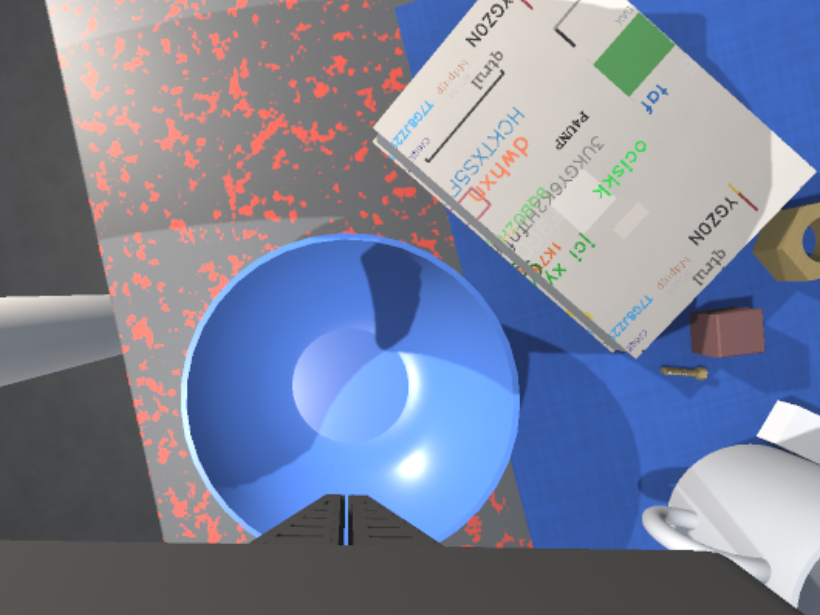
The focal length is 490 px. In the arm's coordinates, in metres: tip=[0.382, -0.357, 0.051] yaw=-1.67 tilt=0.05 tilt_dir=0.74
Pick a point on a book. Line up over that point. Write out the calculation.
Book: pixel (588, 151)
Going straight down, the gripper lands at: (356, 397)
Gap right in the image: about 0.118 m
Gap up in the image: about 0.133 m
Image right, in the arm's axes = (cos(yaw), sin(yaw)) = (cos(-1.67), sin(-1.67)) = (-0.099, -0.995)
Image up, in the arm's axes = (-sin(yaw), cos(yaw)) = (0.995, -0.099)
Move = gap right * image right + gap up * image up = 0.118 * (-0.099, -0.995) + 0.133 * (0.995, -0.099) = (0.121, -0.131) m
Goal = tip + move = (0.382, -0.357) + (0.121, -0.131) = (0.503, -0.488) m
Length of the move = sqrt(0.121^2 + (-0.131)^2) = 0.178 m
Lined up already (within 0.02 m)? 0.178 >= 0.02, so no
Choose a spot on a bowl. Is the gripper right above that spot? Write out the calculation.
Bowl: pixel (350, 386)
Going straight down, the gripper lands at: (356, 397)
Gap right in the image: about -0.004 m
Gap up in the image: about 0.007 m
Image right, in the arm's axes = (cos(yaw), sin(yaw)) = (cos(-1.67), sin(-1.67)) = (-0.099, -0.995)
Image up, in the arm's axes = (-sin(yaw), cos(yaw)) = (0.995, -0.099)
Move = gap right * image right + gap up * image up = -0.004 * (-0.099, -0.995) + 0.007 * (0.995, -0.099) = (0.007, 0.003) m
Goal = tip + move = (0.382, -0.357) + (0.007, 0.003) = (0.389, -0.354) m
Length of the move = sqrt(0.007^2 + 0.003^2) = 0.008 m
Lined up (within 0.02 m)? 0.008 < 0.02, so yes
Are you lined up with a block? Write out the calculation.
Block: pixel (808, 436)
Going straight down, the gripper lands at: (356, 397)
Gap right in the image: about 0.249 m
Gap up in the image: about -0.016 m
Image right, in the arm's axes = (cos(yaw), sin(yaw)) = (cos(-1.67), sin(-1.67)) = (-0.099, -0.995)
Image up, in the arm's axes = (-sin(yaw), cos(yaw)) = (0.995, -0.099)
Move = gap right * image right + gap up * image up = 0.249 * (-0.099, -0.995) + (-0.016) * (0.995, -0.099) = (-0.041, -0.246) m
Goal = tip + move = (0.382, -0.357) + (-0.041, -0.246) = (0.341, -0.603) m
Length of the move = sqrt((-0.041)^2 + (-0.246)^2) = 0.249 m
Lined up (within 0.02 m)? 0.249 >= 0.02, so no
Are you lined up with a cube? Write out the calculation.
Cube: pixel (727, 332)
Going straight down, the gripper lands at: (356, 397)
Gap right in the image: about 0.195 m
Gap up in the image: about 0.042 m
Image right, in the arm's axes = (cos(yaw), sin(yaw)) = (cos(-1.67), sin(-1.67)) = (-0.099, -0.995)
Image up, in the arm's axes = (-sin(yaw), cos(yaw)) = (0.995, -0.099)
Move = gap right * image right + gap up * image up = 0.195 * (-0.099, -0.995) + 0.042 * (0.995, -0.099) = (0.022, -0.198) m
Goal = tip + move = (0.382, -0.357) + (0.022, -0.198) = (0.404, -0.555) m
Length of the move = sqrt(0.022^2 + (-0.198)^2) = 0.199 m
Lined up (within 0.02 m)? 0.199 >= 0.02, so no
